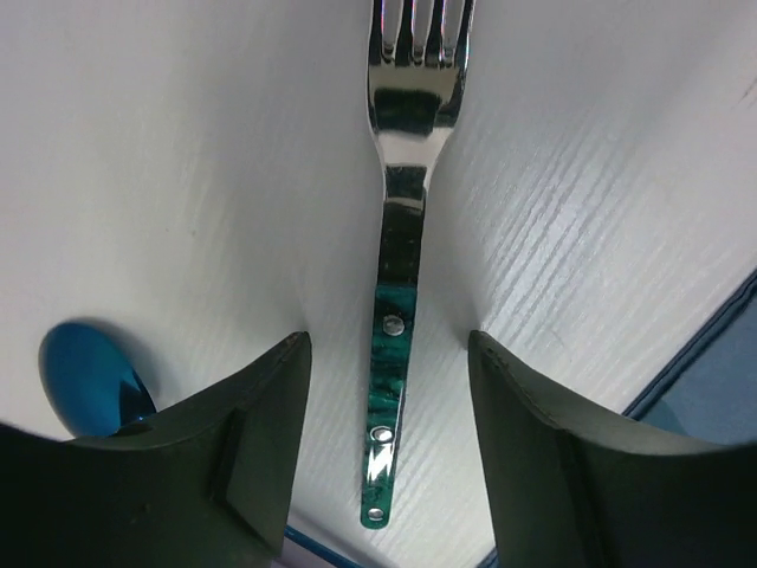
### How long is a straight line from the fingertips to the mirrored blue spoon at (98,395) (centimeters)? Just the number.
9.6

